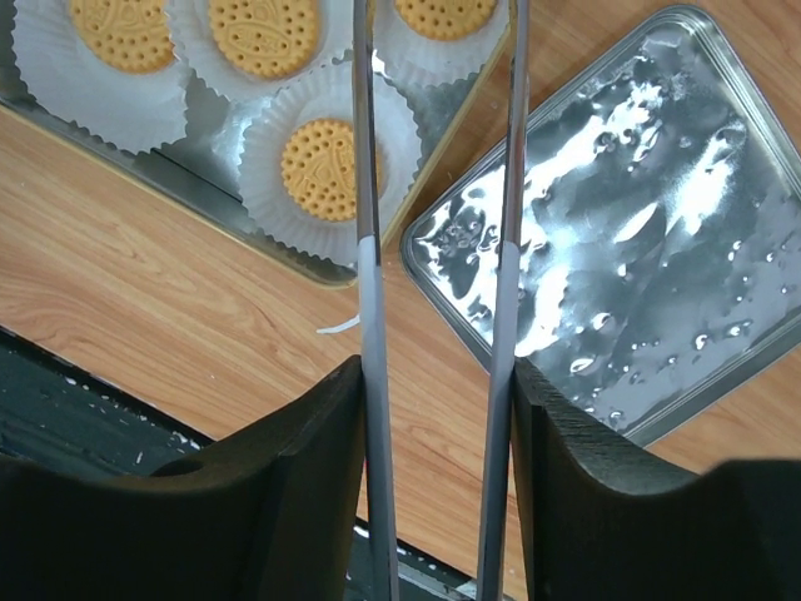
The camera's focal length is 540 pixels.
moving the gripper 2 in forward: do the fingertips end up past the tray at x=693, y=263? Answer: no
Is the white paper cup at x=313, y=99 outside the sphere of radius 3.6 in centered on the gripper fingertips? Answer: yes
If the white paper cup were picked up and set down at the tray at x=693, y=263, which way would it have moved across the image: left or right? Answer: right
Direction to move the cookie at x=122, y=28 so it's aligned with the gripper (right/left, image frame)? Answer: right
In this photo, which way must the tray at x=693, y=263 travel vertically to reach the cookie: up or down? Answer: up
